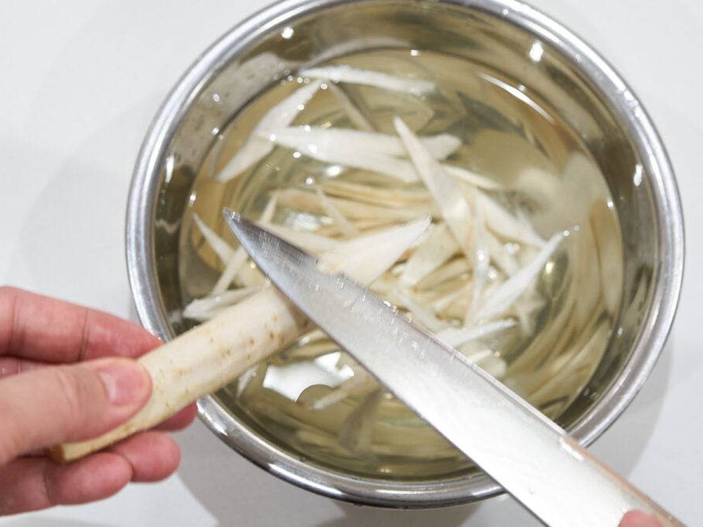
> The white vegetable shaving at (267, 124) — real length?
5.0 cm.
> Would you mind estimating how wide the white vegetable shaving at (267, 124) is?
1.0 cm.
